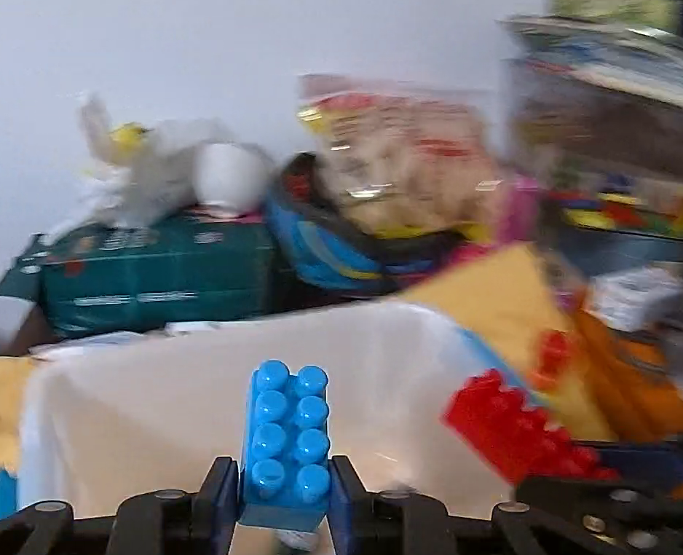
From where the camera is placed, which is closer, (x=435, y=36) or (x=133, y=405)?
(x=133, y=405)

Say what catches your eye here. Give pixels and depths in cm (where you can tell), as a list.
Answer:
- green box (151,275): 54.4 cm
- blue building brick (287,446): 13.4 cm
- translucent white bin (151,406): 30.7 cm
- snack bag (398,159): 58.1 cm
- red brick (507,421)

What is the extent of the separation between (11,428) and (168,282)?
23.2 centimetres

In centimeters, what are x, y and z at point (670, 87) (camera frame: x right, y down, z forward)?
(31.8, -19.1, 43.0)

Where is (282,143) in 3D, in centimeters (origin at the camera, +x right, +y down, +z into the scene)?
(-7.5, -17.7, 69.8)

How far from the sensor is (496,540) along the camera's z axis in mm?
87

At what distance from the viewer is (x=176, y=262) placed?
547mm

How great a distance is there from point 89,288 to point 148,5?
35.2 centimetres

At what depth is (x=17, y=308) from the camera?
72.3 cm

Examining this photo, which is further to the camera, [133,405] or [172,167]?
[172,167]

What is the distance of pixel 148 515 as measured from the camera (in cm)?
8.4

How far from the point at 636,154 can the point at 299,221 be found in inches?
15.29

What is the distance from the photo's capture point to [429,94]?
69.3 centimetres

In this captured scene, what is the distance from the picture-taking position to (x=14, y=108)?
1.937ft

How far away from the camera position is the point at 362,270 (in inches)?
23.01

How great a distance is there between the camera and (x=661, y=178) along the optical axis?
0.553 m

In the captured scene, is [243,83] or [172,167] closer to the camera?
[172,167]

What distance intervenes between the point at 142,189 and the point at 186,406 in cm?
32.8
